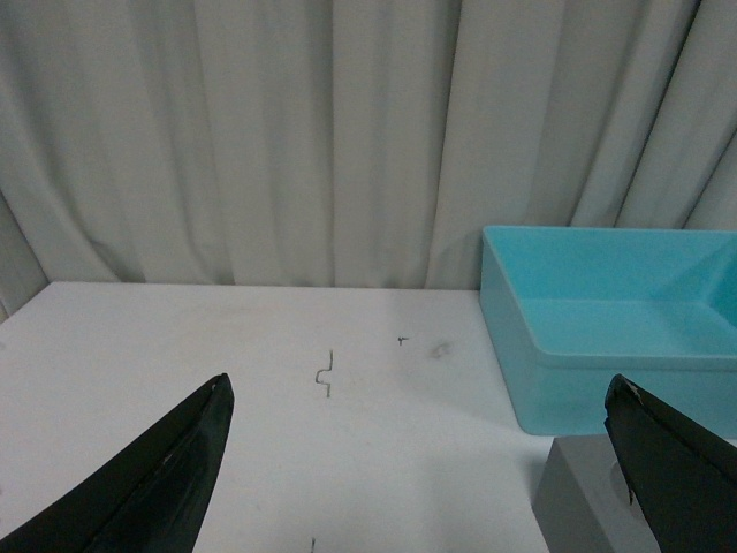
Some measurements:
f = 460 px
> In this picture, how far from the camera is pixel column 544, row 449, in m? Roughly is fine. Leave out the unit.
0.39
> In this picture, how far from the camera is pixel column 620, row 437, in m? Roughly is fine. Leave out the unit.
0.10
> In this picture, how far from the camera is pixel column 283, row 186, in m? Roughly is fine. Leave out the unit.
0.52
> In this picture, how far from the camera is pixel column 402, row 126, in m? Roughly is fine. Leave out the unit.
0.48
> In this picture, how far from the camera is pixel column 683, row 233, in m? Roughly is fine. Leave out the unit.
0.54
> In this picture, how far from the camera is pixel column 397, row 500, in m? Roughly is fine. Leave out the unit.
0.35
